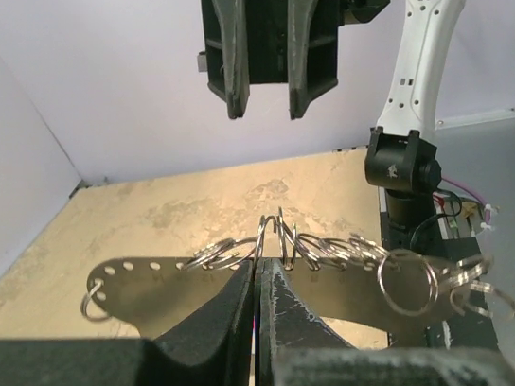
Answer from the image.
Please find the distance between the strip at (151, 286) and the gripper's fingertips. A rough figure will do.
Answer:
roughly 41 mm
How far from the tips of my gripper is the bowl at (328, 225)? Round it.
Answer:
not visible
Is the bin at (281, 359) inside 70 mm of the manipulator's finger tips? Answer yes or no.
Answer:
not visible
